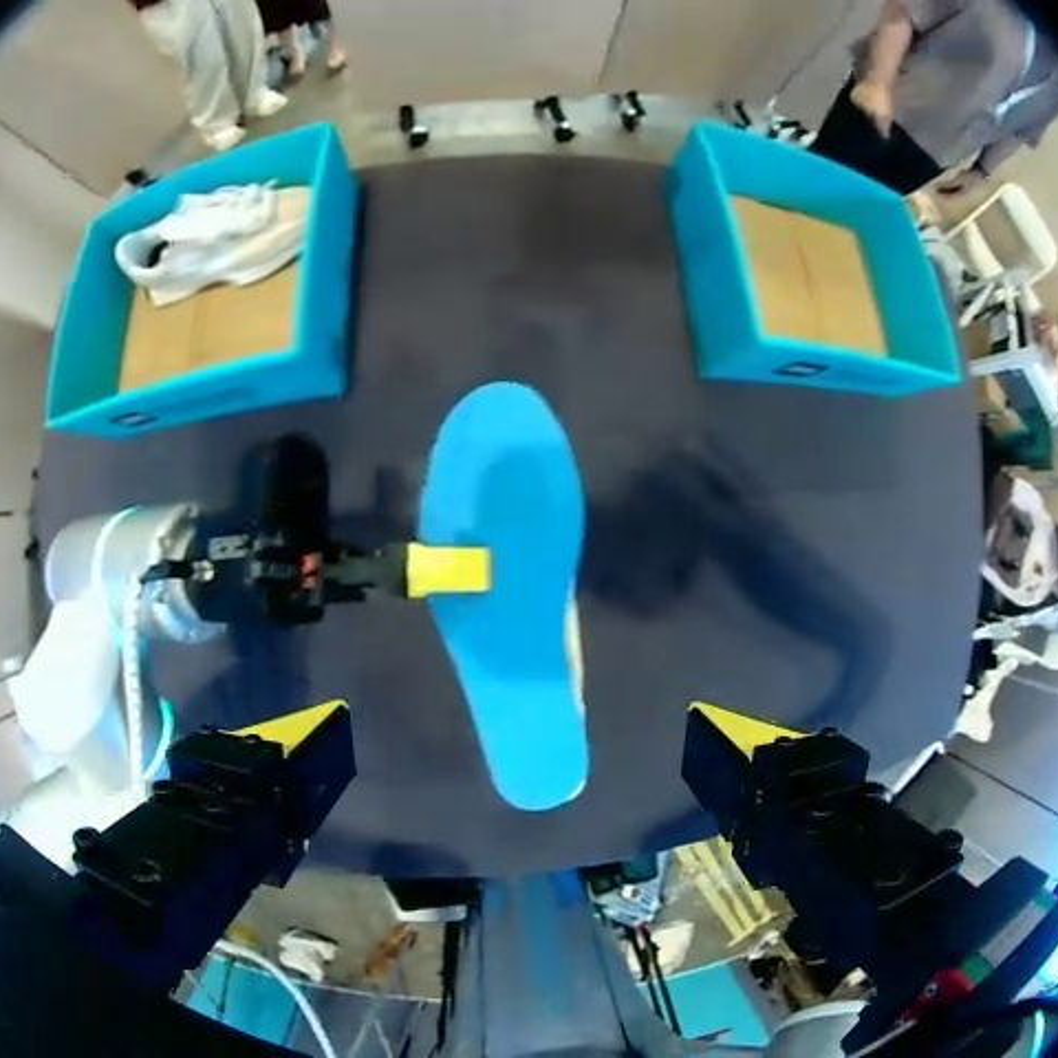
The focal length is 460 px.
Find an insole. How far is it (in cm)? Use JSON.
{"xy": [512, 554], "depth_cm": 24.0}
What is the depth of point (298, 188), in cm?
37.4
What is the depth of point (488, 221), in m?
0.466
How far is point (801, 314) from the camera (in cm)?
49.6
